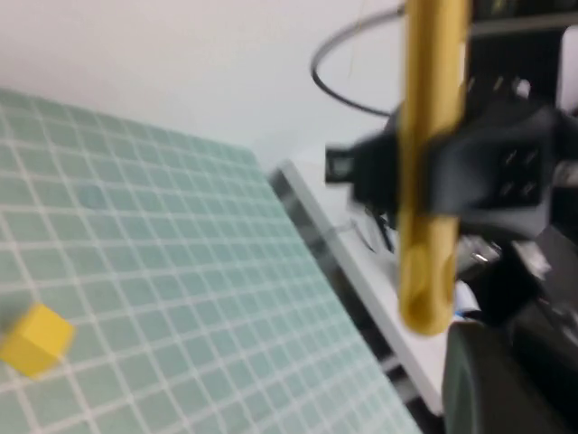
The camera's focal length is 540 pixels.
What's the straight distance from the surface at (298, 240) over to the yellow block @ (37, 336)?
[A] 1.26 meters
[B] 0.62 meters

B

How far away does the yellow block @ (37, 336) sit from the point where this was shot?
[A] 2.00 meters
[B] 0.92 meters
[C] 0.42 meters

C

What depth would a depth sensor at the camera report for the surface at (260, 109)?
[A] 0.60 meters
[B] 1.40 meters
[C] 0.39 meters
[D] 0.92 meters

D

